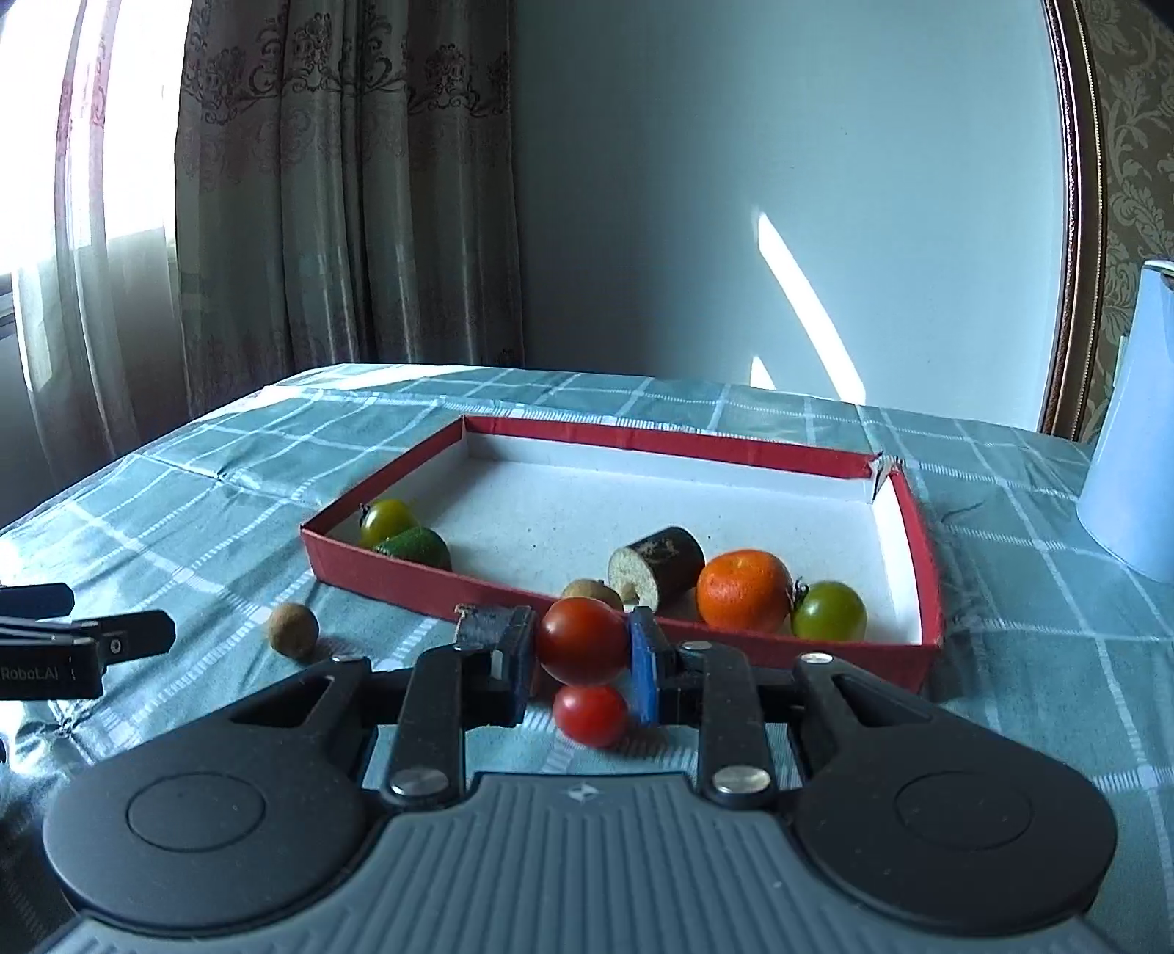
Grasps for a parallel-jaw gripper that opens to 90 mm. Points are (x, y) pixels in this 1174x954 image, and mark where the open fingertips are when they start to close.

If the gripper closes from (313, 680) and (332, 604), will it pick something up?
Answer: No

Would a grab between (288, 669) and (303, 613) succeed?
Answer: Yes

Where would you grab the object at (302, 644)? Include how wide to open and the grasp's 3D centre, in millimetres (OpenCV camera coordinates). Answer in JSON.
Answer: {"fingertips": [[233, 657], [359, 619]], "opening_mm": 68, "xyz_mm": [-136, 70, 230]}

